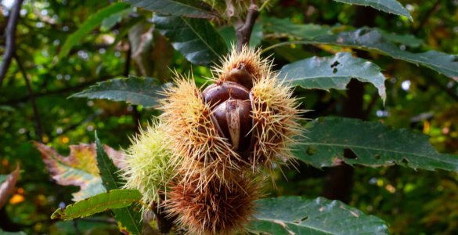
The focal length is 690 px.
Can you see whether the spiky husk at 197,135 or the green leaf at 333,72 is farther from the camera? the green leaf
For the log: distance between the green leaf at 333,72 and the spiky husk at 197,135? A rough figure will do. around 12 cm
